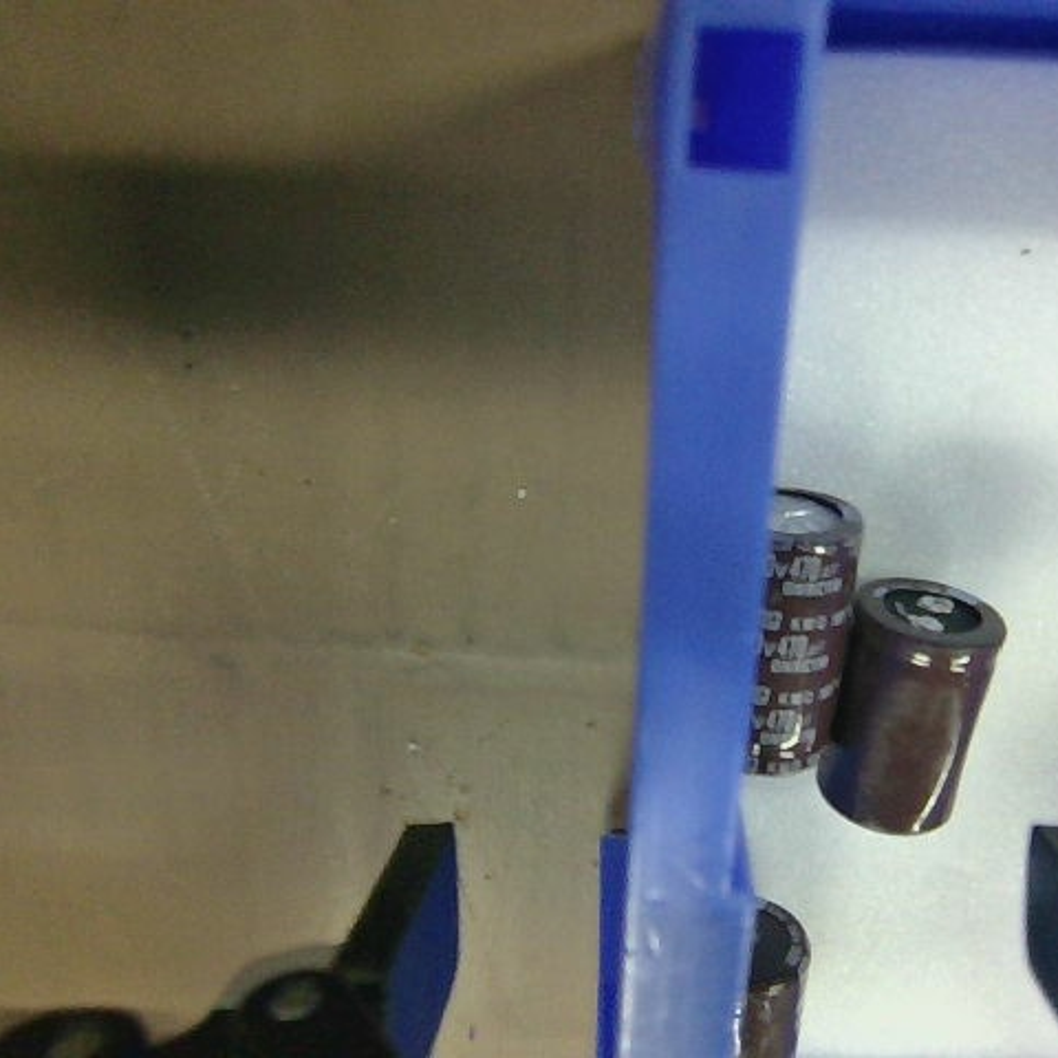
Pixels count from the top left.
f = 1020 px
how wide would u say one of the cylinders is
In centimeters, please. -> 2.9 centimetres.
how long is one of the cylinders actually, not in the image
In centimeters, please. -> 5.7 centimetres.
